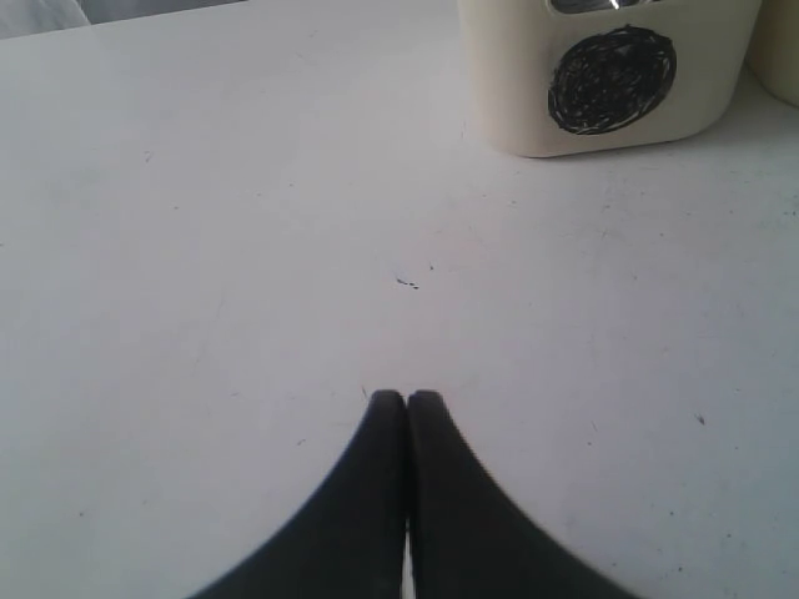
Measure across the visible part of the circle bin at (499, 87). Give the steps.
Actual size ≈ 14.4 cm
Opposite edges: (473, 79), (737, 79)
Size in pixels = 737 − 473 = 264 px
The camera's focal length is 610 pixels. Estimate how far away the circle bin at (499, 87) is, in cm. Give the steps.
Depth = focal length × actual size / size in pixels = 610 × 14.4 / 264 = 33.3 cm
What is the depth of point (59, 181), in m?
0.448
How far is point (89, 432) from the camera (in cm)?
28.2
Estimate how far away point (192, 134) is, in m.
0.468
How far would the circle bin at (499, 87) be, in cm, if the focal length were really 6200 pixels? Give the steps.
Depth = focal length × actual size / size in pixels = 6200 × 14.4 / 264 = 338.2 cm
